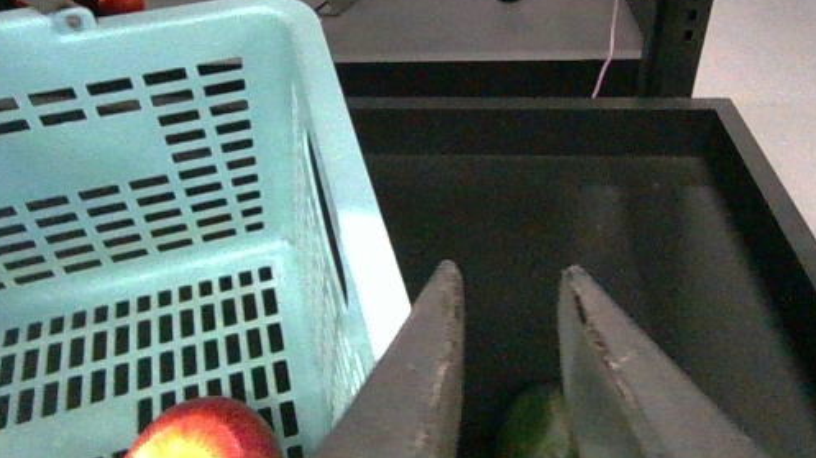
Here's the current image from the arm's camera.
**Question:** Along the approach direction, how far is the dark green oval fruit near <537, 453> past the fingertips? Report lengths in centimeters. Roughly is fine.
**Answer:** Roughly 21 cm

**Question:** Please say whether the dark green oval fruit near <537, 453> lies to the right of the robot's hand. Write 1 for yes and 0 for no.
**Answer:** 1

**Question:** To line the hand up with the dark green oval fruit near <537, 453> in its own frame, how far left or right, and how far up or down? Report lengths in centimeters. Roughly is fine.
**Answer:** 5 cm to the right, 35 cm down

